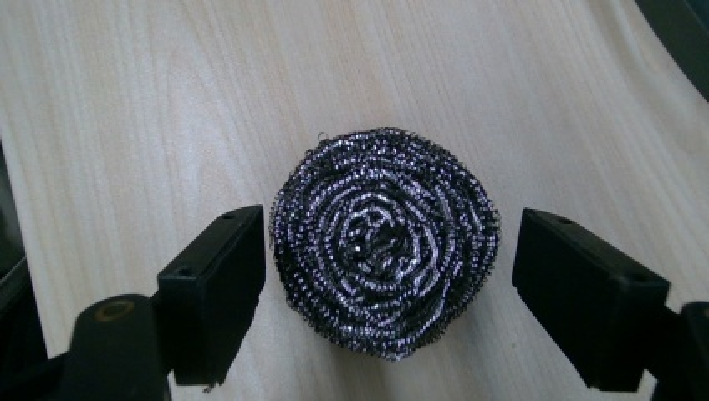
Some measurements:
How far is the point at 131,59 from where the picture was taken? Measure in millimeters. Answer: 134
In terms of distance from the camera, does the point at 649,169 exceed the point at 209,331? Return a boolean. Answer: True
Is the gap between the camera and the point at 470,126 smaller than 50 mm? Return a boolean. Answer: False
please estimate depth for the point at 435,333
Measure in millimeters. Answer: 88
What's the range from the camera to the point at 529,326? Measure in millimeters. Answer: 121
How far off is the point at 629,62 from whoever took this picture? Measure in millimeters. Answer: 130
